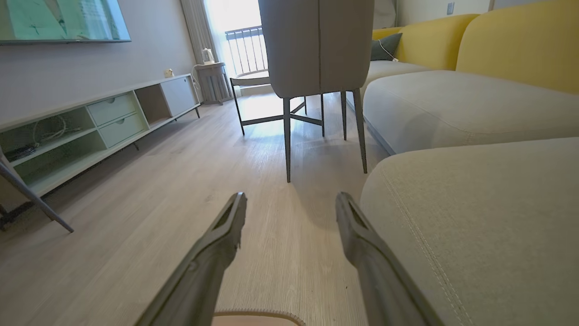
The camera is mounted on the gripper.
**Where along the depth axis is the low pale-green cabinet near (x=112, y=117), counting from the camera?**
1.61 metres

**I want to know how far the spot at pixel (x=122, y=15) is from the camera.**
2.15 metres

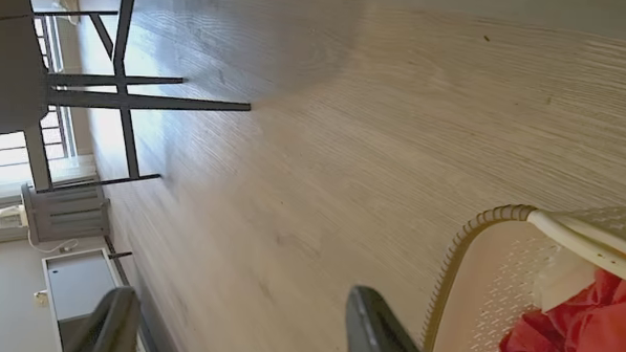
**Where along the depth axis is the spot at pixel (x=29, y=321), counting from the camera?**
2.82 metres

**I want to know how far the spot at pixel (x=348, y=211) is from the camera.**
0.86 metres

